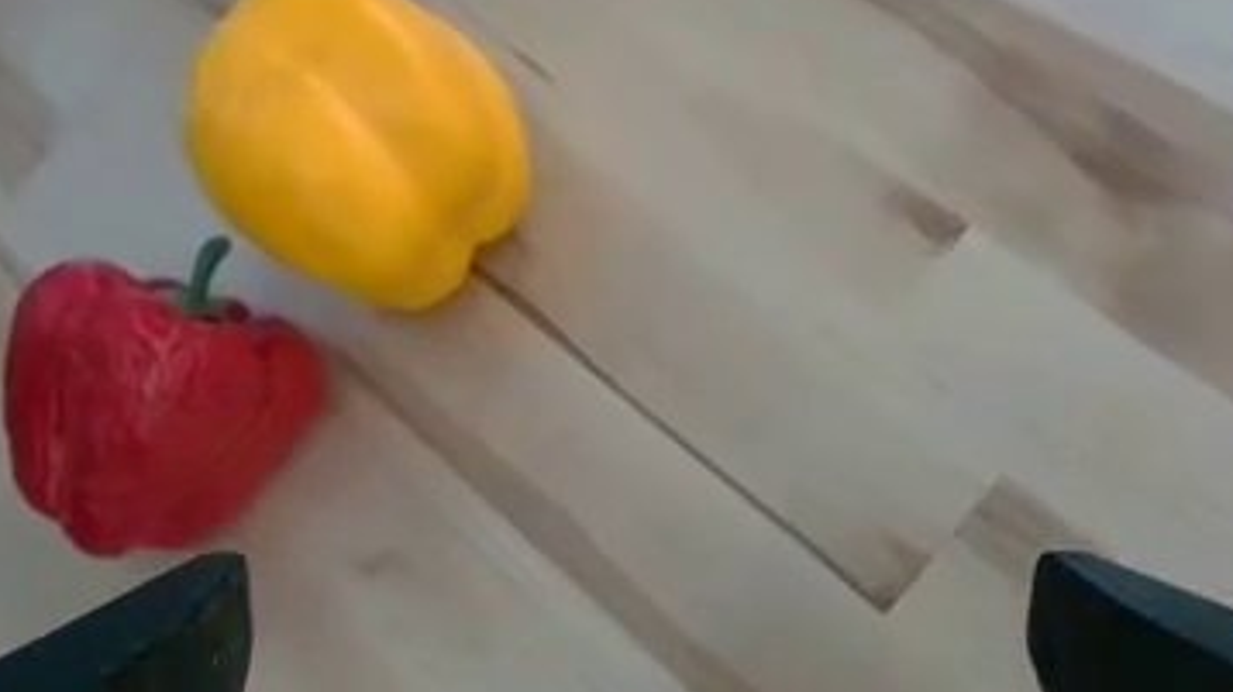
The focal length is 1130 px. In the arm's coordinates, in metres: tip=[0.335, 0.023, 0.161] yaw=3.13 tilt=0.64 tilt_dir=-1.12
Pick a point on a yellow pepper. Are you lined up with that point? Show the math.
Yellow pepper: pixel (356, 129)
Where the gripper would land, going straight down: (834, 653)
Offset right in the picture: about -0.093 m
Offset up in the picture: about 0.114 m
Picture right, in the arm's axes = (cos(yaw), sin(yaw)) = (cos(3.13), sin(3.13)) = (-1.000, 0.012)
Picture up, in the arm's axes = (-sin(yaw), cos(yaw)) = (-0.012, -1.000)
Move = offset right * picture right + offset up * picture up = -0.093 * (-1.000, 0.012) + 0.114 * (-0.012, -1.000) = (0.092, -0.115) m
Goal = tip + move = (0.335, 0.023) + (0.092, -0.115) = (0.427, -0.092) m
Length of the move = sqrt(0.092^2 + (-0.115)^2) = 0.147 m
Lined up (within 0.02 m)? 0.147 >= 0.02, so no
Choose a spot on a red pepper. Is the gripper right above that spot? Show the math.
Red pepper: pixel (156, 404)
Where the gripper would land, going straight down: (834, 653)
Offset right in the picture: about -0.147 m
Offset up in the picture: about 0.056 m
Picture right, in the arm's axes = (cos(yaw), sin(yaw)) = (cos(3.13), sin(3.13)) = (-1.000, 0.012)
Picture up, in the arm's axes = (-sin(yaw), cos(yaw)) = (-0.012, -1.000)
Move = offset right * picture right + offset up * picture up = -0.147 * (-1.000, 0.012) + 0.056 * (-0.012, -1.000) = (0.146, -0.058) m
Goal = tip + move = (0.335, 0.023) + (0.146, -0.058) = (0.481, -0.035) m
Length of the move = sqrt(0.146^2 + (-0.058)^2) = 0.157 m
Lined up (within 0.02 m)? 0.157 >= 0.02, so no
